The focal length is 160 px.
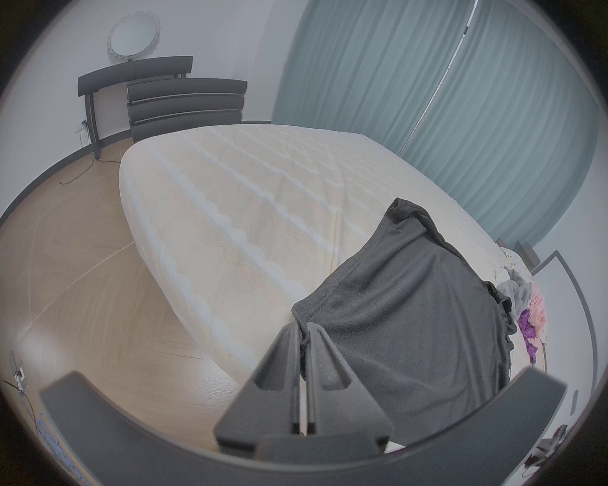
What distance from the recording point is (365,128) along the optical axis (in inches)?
52.76

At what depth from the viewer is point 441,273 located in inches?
9.12

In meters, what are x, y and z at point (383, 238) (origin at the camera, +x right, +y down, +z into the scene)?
(0.120, -0.006, 0.232)

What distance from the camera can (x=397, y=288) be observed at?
0.174m

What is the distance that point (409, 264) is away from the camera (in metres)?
0.212

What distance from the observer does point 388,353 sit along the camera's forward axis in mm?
126

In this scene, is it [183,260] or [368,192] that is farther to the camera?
[368,192]

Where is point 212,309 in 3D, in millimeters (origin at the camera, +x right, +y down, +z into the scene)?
(-79, 58, 126)

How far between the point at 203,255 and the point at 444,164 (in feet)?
5.775

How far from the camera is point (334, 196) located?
11.24 inches

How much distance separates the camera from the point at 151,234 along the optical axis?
14.6 centimetres

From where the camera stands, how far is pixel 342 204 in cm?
27.7

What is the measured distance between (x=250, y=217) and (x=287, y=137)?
381mm

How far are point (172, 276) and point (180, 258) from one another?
20mm

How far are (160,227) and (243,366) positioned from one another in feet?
0.561

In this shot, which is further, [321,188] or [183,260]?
[321,188]

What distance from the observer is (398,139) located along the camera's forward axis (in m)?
1.214

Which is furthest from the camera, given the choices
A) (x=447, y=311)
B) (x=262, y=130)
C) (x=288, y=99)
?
(x=288, y=99)

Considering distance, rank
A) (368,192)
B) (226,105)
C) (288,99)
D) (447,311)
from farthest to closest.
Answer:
(288,99)
(226,105)
(368,192)
(447,311)

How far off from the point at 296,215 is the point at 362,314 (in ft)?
0.481

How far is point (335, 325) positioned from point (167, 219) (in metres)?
0.213

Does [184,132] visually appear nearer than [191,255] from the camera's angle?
No

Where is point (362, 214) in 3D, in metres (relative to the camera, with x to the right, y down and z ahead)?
(0.104, -0.050, 0.279)
